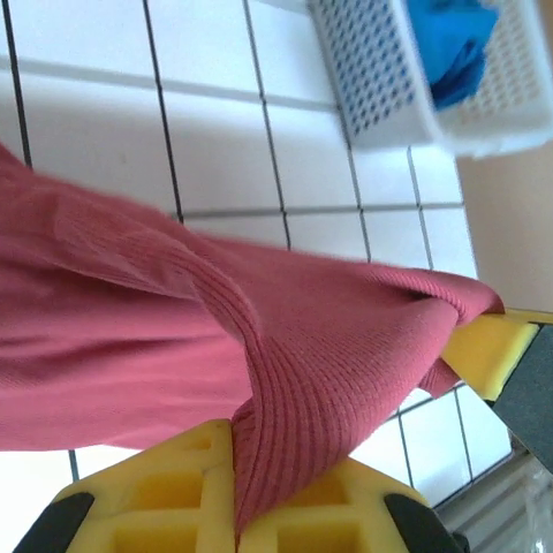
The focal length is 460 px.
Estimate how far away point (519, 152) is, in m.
0.566
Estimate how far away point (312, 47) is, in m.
0.437
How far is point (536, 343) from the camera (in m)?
0.165
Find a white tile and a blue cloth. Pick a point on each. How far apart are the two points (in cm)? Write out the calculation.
White tile: pixel (312, 154), depth ≈ 41.6 cm
Blue cloth: pixel (453, 29), depth ≈ 38.9 cm
Offset across the image ≈ 15.5 cm
Depth offset = 41.6 − 38.9 = 2.7 cm
Total distance = √(offset across the image² + depth offset²) = √(15.5² + 2.7²) = 15.7 cm
